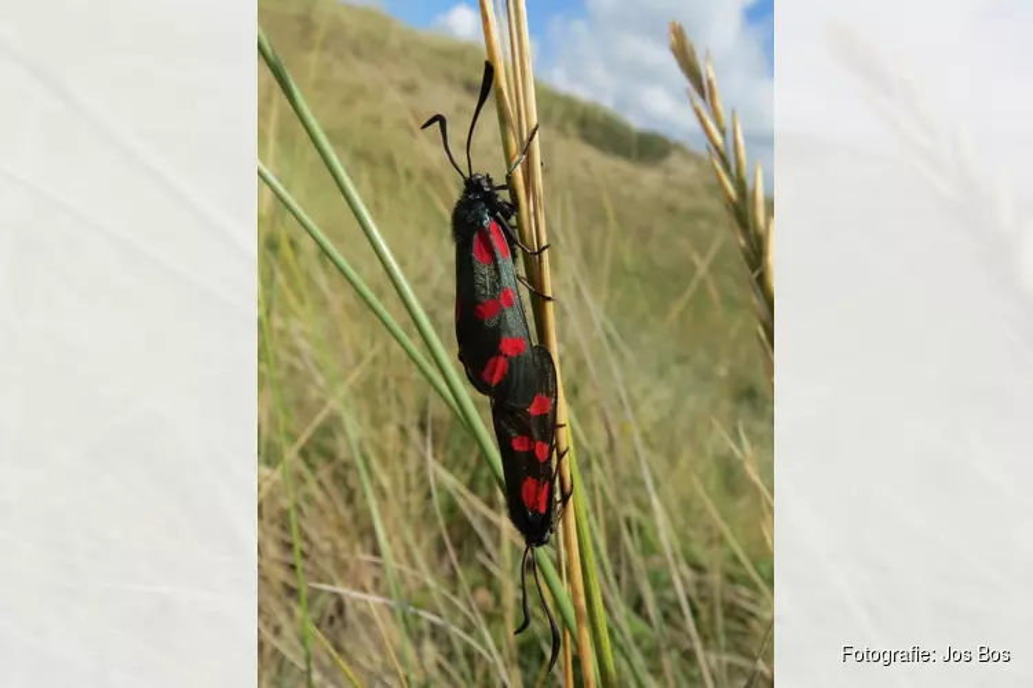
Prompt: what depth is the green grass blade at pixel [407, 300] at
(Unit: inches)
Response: Around 3.7 inches.

